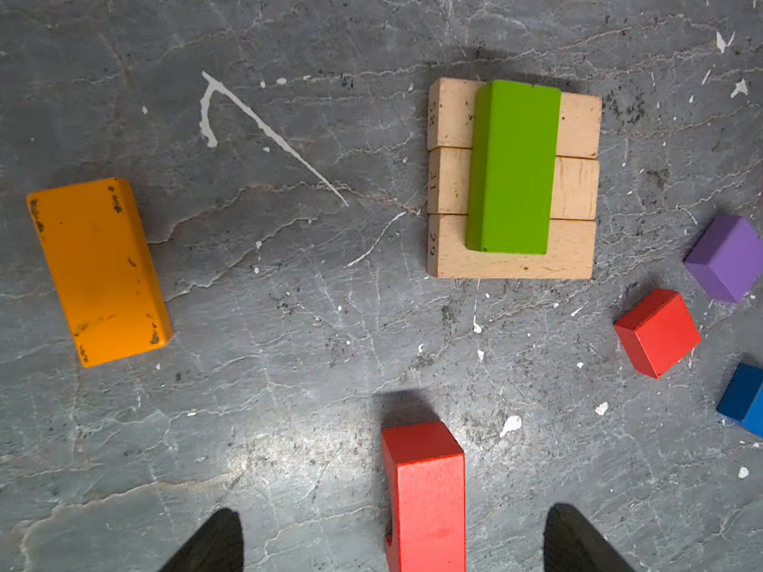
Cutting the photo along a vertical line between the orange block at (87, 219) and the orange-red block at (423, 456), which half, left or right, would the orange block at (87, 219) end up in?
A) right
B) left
B
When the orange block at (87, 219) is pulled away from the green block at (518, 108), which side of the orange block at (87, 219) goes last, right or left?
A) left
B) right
B
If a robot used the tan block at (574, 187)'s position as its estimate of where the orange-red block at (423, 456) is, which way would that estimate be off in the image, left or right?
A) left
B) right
B
